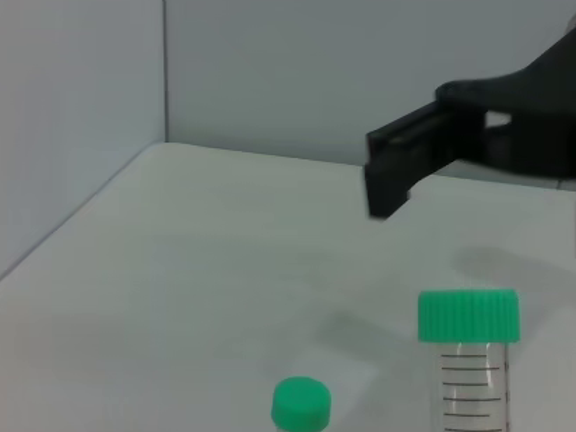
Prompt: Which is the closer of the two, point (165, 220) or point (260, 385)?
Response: point (260, 385)

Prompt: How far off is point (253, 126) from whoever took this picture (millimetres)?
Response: 835 mm

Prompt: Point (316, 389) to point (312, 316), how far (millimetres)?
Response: 264 mm

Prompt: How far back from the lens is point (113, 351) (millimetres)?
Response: 507 mm

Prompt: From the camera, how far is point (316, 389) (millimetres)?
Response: 298 mm

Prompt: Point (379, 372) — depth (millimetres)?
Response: 509 mm

